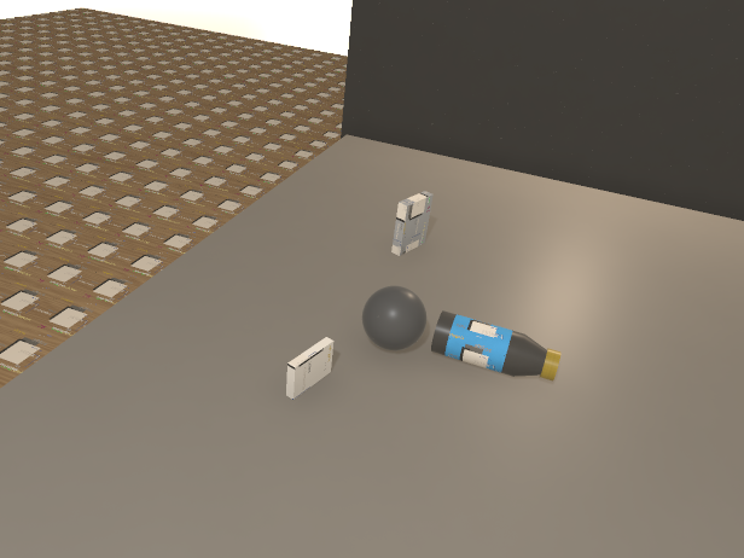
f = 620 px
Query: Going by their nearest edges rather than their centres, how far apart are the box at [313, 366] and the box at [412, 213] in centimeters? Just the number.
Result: 25.4
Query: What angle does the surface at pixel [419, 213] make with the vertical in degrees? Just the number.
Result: 0
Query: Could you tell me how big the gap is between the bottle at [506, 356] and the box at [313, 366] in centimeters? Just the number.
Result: 10.5
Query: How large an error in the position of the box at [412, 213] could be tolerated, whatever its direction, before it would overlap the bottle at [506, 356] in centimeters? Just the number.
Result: 17.4
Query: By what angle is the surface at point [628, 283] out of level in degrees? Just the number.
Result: 0
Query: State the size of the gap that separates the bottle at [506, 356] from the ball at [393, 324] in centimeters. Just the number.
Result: 1.1
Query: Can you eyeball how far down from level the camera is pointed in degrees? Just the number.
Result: 31
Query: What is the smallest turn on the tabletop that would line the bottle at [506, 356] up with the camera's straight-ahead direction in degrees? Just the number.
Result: 74
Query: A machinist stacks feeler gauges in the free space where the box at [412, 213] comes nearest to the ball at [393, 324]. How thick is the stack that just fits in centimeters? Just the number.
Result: 15.8
